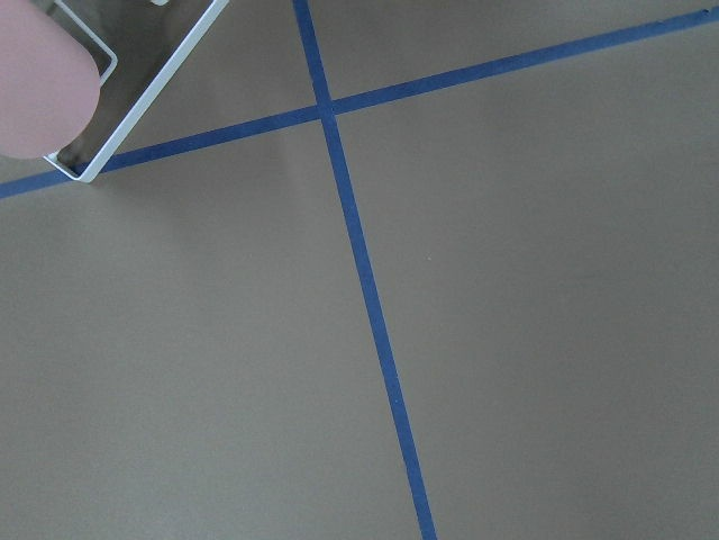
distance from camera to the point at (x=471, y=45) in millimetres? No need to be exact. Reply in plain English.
Roughly 355 mm from the viewpoint.

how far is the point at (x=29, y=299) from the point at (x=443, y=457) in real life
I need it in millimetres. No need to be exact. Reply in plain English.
I'd say 310 mm.

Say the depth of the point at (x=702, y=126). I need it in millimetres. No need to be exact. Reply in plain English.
The depth is 357 mm.

